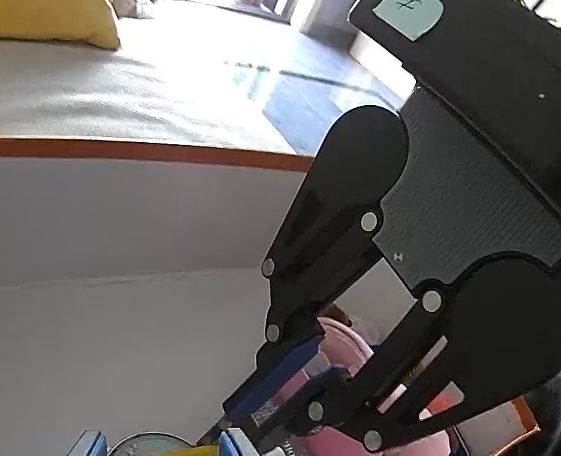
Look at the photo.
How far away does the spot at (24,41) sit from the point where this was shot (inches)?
Maybe 22.2in.
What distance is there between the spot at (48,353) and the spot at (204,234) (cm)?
It's about 11.8cm.
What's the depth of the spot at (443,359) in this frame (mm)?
152mm, roughly.
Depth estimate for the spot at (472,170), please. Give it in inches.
Close to 6.5in.
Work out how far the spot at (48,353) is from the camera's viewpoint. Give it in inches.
Maybe 10.2in.
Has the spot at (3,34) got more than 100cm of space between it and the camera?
no
